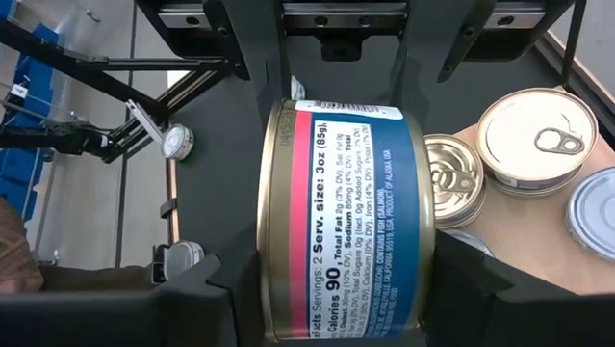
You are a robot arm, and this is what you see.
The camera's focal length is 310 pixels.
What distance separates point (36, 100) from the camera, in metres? Looks like 3.114 metres.
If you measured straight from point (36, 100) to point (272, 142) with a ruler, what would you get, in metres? roughly 4.124 metres
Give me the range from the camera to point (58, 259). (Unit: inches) That's 104.2 inches.
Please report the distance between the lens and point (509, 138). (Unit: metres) That's 0.277 metres.
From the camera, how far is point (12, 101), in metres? 2.951 metres or so.
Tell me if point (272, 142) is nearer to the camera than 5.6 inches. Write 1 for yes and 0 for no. 1
